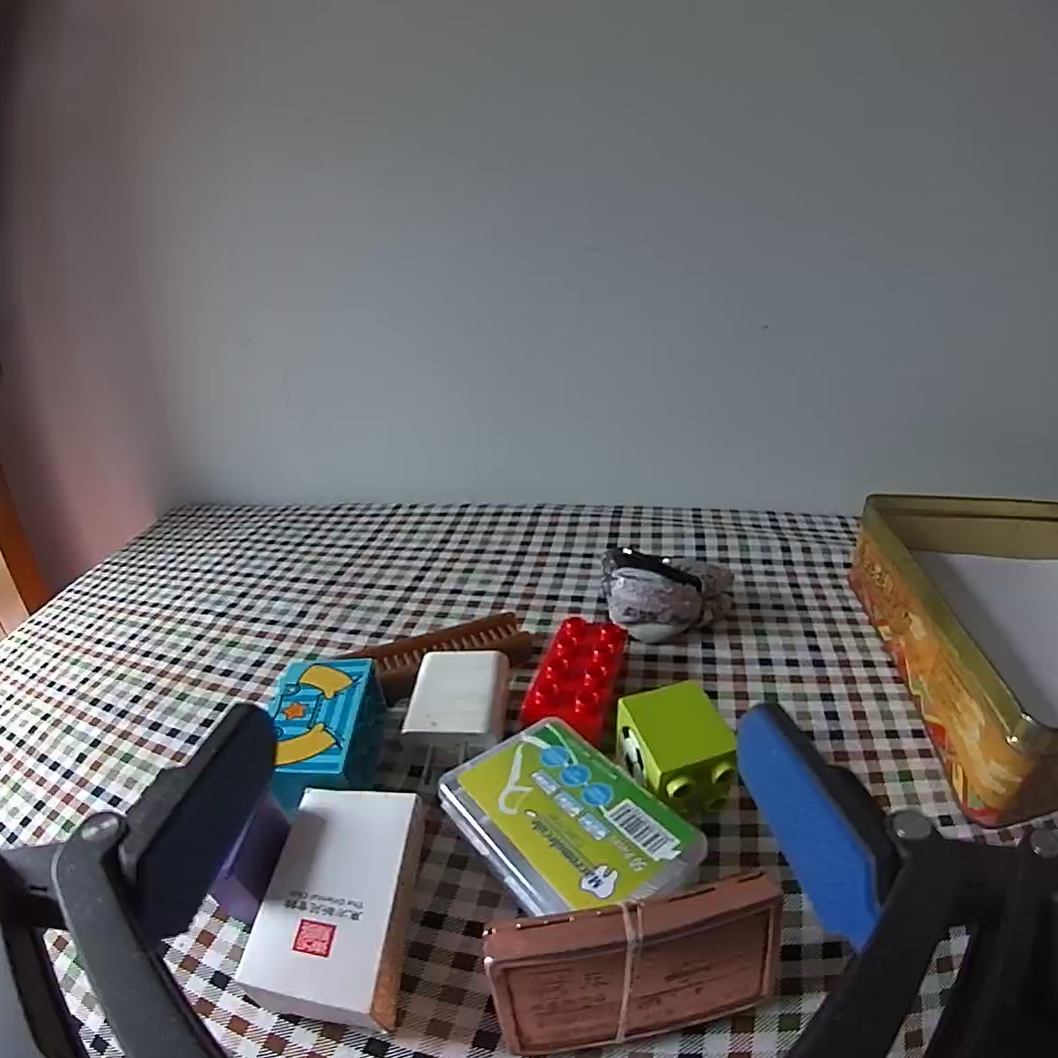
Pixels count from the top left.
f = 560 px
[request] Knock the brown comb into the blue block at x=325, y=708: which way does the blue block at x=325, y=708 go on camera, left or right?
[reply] left
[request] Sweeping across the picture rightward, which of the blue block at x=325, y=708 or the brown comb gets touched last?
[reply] the brown comb
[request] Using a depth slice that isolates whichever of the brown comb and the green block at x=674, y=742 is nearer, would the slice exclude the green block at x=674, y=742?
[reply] no
